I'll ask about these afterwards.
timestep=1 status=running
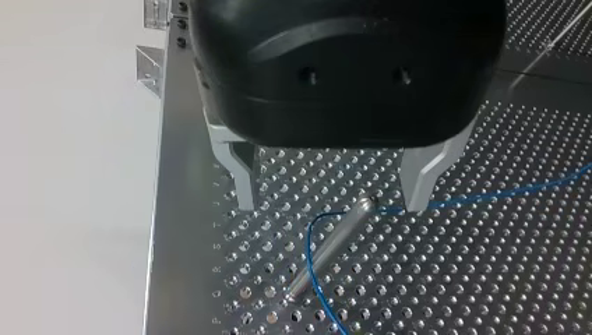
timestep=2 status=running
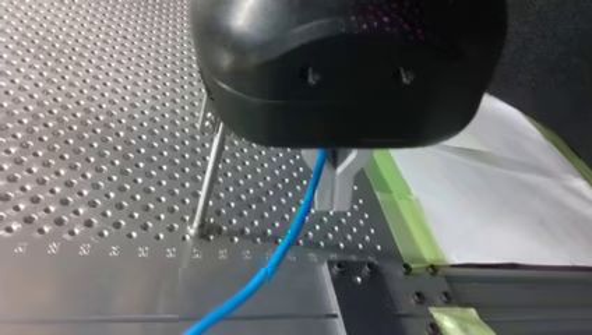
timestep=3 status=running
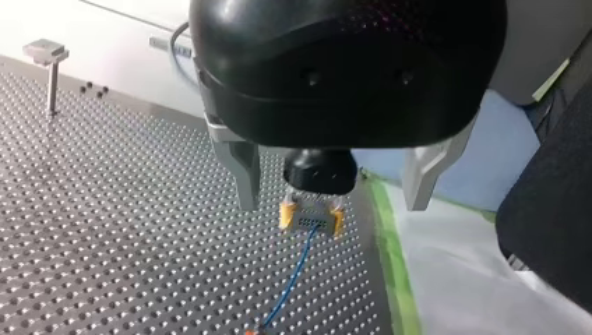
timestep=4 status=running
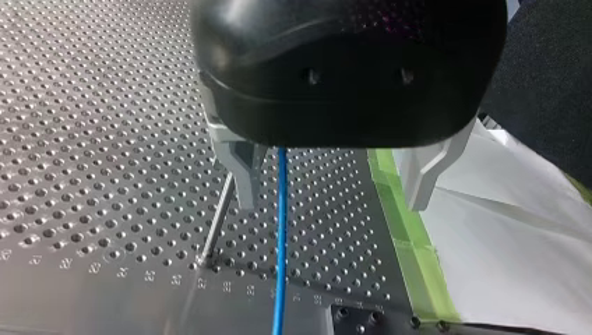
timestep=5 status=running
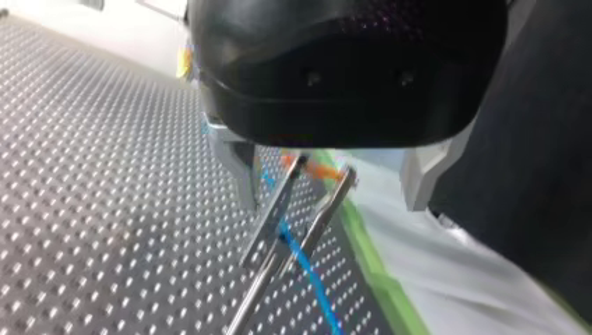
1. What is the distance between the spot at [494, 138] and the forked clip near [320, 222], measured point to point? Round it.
They're about 72 centimetres apart.
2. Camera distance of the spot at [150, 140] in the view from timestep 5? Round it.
I'd say 51 centimetres.
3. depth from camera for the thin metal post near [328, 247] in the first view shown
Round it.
27 centimetres.
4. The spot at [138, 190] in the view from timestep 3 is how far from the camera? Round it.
58 centimetres or so.
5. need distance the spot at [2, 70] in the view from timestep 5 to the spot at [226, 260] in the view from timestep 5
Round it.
37 centimetres
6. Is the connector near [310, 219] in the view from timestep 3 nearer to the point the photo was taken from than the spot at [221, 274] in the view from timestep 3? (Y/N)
Y
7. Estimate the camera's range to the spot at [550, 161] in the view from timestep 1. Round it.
The depth is 54 centimetres.
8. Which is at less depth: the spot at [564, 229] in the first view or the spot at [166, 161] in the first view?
Closer: the spot at [166, 161] in the first view
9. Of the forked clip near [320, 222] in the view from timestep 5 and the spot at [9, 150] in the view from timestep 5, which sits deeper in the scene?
the spot at [9, 150] in the view from timestep 5
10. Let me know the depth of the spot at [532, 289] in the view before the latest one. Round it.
That's 48 centimetres.
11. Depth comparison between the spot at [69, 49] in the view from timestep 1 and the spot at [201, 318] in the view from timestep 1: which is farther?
I think the spot at [69, 49] in the view from timestep 1.
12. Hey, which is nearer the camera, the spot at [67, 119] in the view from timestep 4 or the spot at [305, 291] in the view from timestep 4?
Closer: the spot at [305, 291] in the view from timestep 4
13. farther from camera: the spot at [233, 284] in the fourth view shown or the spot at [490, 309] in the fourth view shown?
Looks like the spot at [490, 309] in the fourth view shown.
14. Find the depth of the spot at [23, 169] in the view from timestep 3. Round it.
It's roughly 54 centimetres from the lens.
